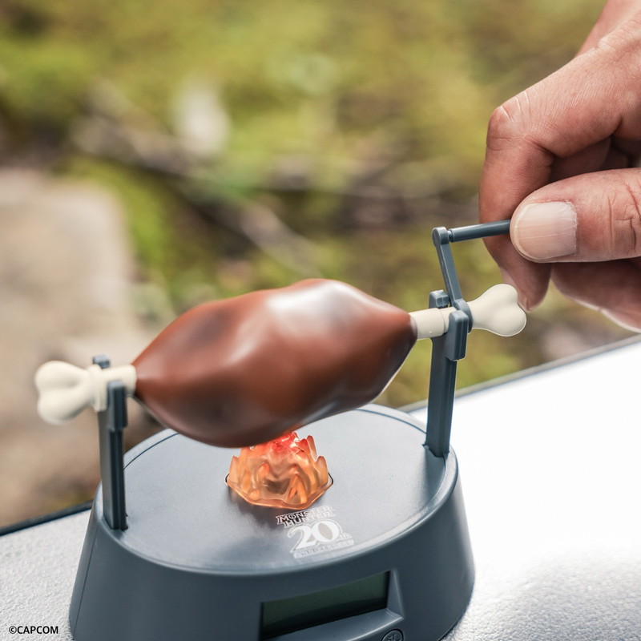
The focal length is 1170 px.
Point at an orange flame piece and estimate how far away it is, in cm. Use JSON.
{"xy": [280, 473], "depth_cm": 29.7}
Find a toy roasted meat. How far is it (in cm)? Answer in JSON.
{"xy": [264, 359], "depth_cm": 26.0}
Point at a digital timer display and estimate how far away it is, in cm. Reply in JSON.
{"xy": [324, 606], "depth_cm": 28.3}
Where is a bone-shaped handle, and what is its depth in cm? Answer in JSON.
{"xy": [483, 314], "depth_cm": 29.0}
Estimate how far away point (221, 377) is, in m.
0.259
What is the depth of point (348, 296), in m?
0.273
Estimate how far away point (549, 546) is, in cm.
33.9
